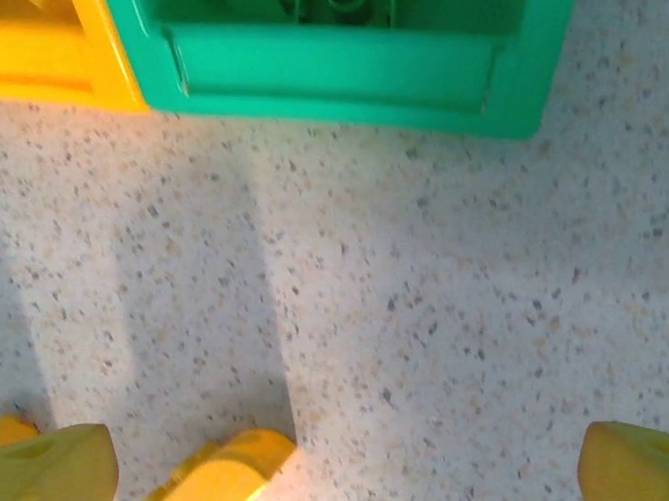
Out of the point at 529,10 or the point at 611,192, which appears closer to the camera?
the point at 529,10

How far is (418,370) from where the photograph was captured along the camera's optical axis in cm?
18.1

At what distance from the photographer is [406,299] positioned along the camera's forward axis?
0.600 ft

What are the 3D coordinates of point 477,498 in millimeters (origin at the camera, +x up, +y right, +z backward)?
(-83, 48, -175)

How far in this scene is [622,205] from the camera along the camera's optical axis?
0.169 metres

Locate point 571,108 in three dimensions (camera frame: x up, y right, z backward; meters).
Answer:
(0.047, 0.078, -0.173)

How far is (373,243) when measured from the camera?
18.6 cm

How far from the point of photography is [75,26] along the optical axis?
0.528 ft

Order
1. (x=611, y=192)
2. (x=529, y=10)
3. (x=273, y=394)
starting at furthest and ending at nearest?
(x=273, y=394) → (x=611, y=192) → (x=529, y=10)

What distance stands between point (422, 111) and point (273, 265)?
0.256ft

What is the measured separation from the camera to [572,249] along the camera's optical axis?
0.172 meters

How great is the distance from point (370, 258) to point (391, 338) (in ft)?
0.094

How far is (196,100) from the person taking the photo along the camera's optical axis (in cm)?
16.3

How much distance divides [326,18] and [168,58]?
5.3 centimetres

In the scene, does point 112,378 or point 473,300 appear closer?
point 473,300

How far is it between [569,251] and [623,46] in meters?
0.069

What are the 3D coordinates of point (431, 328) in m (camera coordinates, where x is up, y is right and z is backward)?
(-0.027, 0.033, -0.180)

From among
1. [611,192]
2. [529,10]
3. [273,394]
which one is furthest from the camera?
[273,394]

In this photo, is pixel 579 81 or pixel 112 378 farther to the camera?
pixel 112 378

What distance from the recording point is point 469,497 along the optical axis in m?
0.175

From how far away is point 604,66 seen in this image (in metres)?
0.172

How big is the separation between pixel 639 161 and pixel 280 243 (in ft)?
0.404
